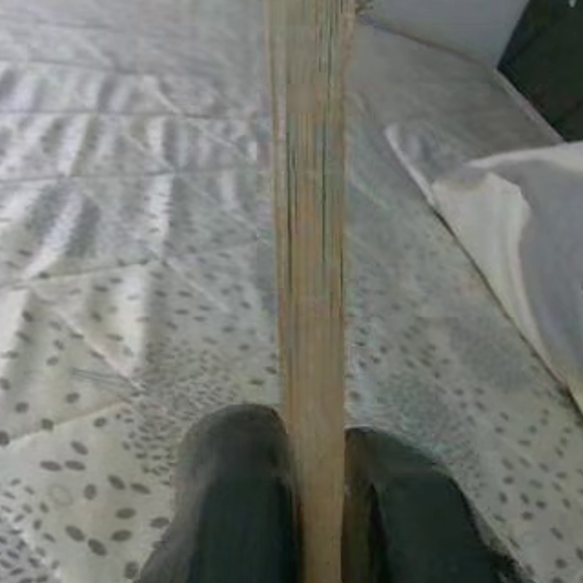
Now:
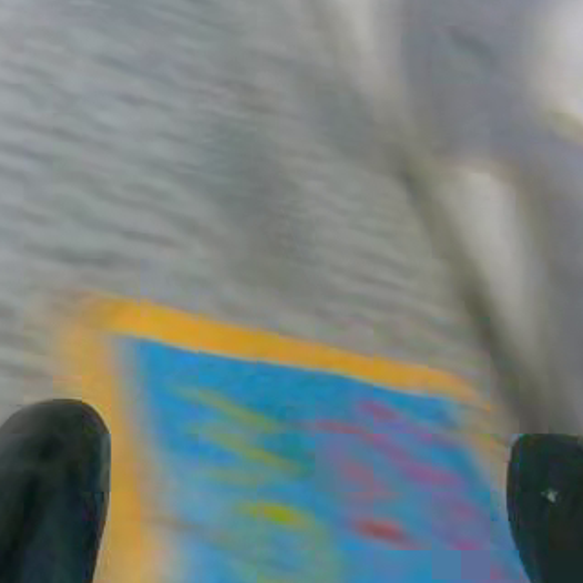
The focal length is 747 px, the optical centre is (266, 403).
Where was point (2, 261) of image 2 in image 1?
hidden
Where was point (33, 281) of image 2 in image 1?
hidden
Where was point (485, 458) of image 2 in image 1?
out of view
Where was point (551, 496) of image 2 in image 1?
on the gripper
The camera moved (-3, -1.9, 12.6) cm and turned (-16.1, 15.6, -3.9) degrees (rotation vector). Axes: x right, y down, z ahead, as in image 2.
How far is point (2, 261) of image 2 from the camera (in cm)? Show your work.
In image 1: hidden, so can't triangulate
Estimated depth: about 19.8 cm
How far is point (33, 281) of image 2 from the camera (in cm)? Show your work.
In image 1: hidden, so can't triangulate
Estimated depth: about 20.0 cm
